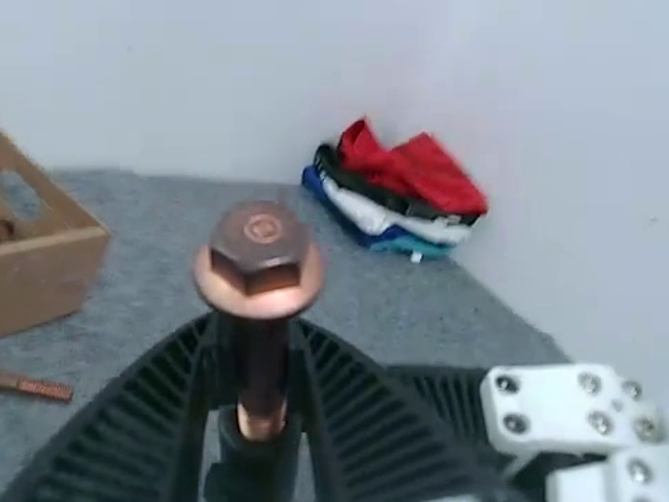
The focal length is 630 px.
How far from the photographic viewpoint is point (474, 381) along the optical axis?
16.3 cm

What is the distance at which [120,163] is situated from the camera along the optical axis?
1.939ft

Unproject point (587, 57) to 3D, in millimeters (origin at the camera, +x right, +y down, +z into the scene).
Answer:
(266, -204, 672)

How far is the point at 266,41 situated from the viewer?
61.4 centimetres

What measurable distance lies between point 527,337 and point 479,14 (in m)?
0.382

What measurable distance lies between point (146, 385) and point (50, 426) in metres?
0.261

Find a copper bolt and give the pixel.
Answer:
[258, 303]

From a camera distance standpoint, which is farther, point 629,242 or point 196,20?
point 629,242

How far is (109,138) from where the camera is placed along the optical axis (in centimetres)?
56.6

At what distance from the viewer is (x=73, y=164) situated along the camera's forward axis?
1.834 ft

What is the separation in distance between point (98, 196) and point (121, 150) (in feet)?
0.219

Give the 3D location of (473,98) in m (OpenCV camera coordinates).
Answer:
(0.169, -0.187, 0.770)

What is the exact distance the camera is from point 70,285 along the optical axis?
378 millimetres

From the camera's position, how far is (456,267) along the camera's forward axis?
782 mm

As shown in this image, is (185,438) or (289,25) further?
(289,25)

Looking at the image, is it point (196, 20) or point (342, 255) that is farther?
point (342, 255)

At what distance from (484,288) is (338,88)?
29.5 cm

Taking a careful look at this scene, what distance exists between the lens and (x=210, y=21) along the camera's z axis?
0.561 metres
